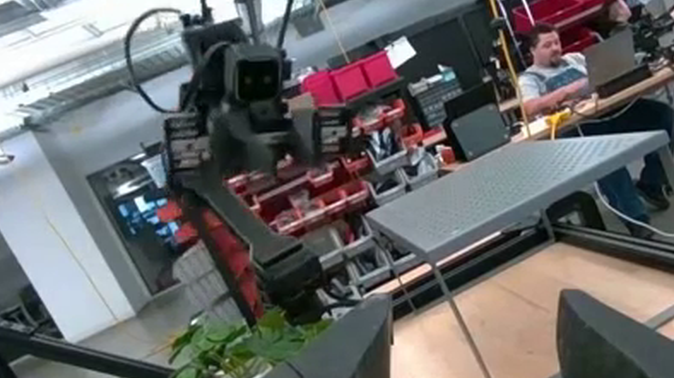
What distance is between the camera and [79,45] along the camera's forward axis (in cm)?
397.4

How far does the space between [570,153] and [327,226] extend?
1747mm

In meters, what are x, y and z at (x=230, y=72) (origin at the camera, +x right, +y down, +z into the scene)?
(-0.098, -0.109, 0.549)

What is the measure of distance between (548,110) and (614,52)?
0.399 meters

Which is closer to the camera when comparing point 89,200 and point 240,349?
point 240,349

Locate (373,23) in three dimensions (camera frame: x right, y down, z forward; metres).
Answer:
(0.297, -1.258, 4.284)

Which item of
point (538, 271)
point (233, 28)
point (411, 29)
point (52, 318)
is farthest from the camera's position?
point (52, 318)

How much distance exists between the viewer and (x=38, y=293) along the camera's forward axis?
4.607 m

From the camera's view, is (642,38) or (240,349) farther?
(642,38)

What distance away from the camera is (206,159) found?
0.535 m

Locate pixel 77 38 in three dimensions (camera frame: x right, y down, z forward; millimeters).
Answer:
(-1681, -985, 3971)

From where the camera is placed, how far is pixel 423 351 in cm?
61.3

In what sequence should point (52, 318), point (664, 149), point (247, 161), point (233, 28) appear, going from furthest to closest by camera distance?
point (52, 318) > point (233, 28) > point (247, 161) > point (664, 149)

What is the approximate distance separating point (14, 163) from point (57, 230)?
0.584 meters

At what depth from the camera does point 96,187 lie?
4720 mm

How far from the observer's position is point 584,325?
8.4cm

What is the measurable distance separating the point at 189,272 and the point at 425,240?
2512 mm

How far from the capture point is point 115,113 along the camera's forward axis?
4724 millimetres

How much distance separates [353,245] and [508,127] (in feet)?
2.789

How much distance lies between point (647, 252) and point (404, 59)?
3.316 meters

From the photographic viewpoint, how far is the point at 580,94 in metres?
2.348

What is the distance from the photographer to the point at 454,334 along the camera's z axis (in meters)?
0.617

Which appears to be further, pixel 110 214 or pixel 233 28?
pixel 110 214
